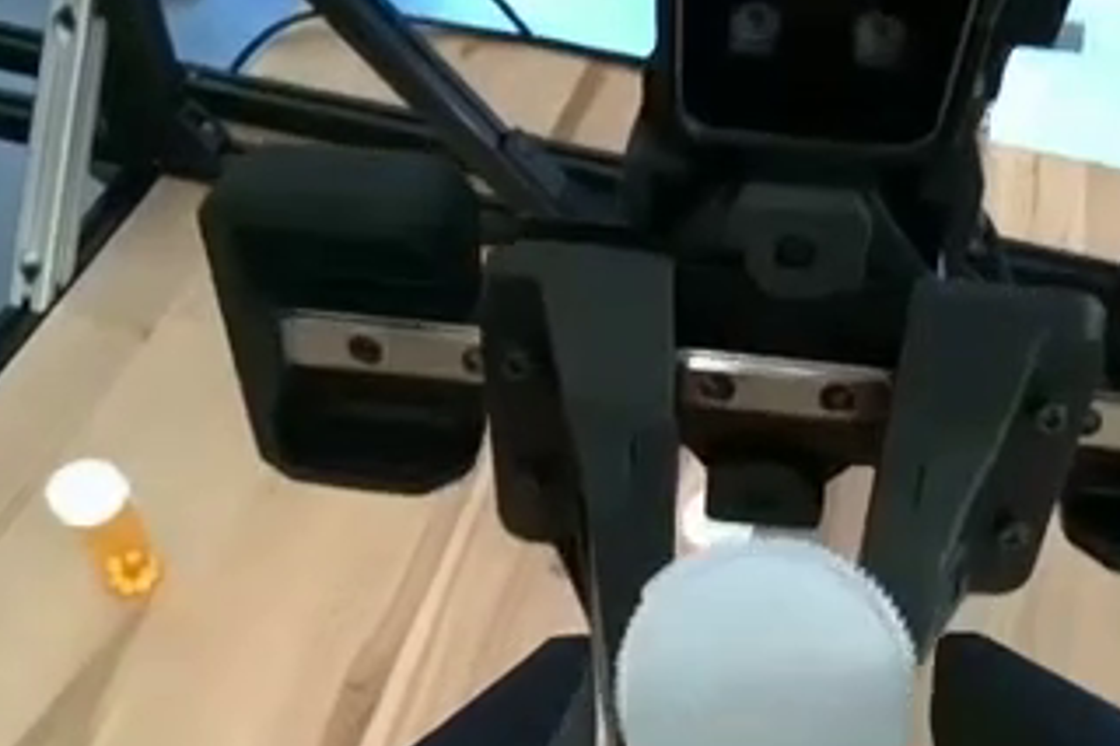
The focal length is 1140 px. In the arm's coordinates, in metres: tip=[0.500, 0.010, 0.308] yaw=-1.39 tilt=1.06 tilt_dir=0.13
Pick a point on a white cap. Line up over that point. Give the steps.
White cap: at (768, 660)
Spot straight below the gripper: (787, 677)
Error right in the image ≈ -0.003 m
Error up in the image ≈ -0.005 m
Image right, in the arm's axes = (cos(yaw), sin(yaw)) = (cos(-1.39), sin(-1.39)) = (0.180, -0.984)
Image up, in the arm's axes = (-sin(yaw), cos(yaw)) = (0.984, 0.180)
Move = error right × image right + error up × image up = -0.003 × (0.180, -0.984) + (-0.005) × (0.984, 0.180) = (-0.005, 0.002) m
Target = tip + move = (0.500, 0.010) + (-0.005, 0.002) = (0.495, 0.012) m
Distance to move = √((-0.005)² + 0.002²) = 0.005 m
Lined up before moving (within 0.02 m)? 0.005 < 0.02, so yes
